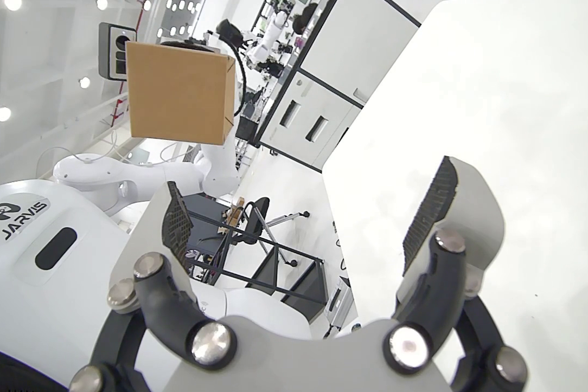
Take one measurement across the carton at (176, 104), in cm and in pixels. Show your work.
Physical size ≈ 7.8 cm
Edge pixels: (173, 140), (182, 48)
Apparent size = √((182 − 173)² + (140 − 48)²) = 92 px
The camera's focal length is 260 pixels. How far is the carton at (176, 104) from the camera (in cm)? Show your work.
Depth = focal length × physical size ÷ apparent size = 260 × 7.8 ÷ 92 = 22.0 cm
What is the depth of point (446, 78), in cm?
51.6
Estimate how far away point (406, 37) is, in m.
0.923
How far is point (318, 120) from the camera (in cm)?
110.7
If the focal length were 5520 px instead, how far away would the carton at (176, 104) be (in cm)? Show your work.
Depth = focal length × physical size ÷ apparent size = 5520 × 7.8 ÷ 92 = 468.0 cm
